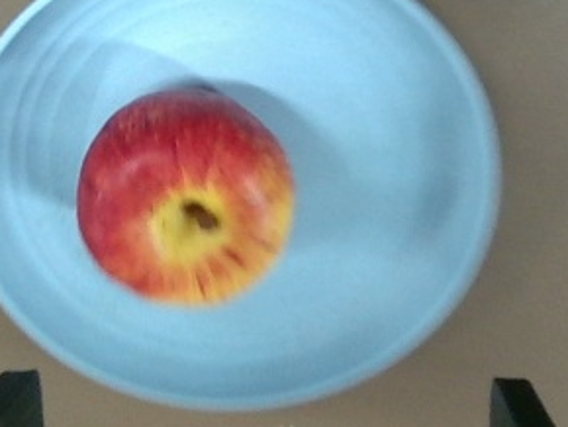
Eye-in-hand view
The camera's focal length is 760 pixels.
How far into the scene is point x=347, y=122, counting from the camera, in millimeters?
Close to 292 millimeters.
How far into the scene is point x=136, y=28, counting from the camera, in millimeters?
Close to 270 millimeters.
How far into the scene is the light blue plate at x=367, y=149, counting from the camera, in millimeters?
Close to 298 millimeters.
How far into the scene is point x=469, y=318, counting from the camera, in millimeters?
Close to 351 millimeters.
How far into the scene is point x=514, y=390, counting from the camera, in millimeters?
Close to 143 millimeters.
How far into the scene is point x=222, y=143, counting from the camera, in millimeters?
Close to 240 millimeters.
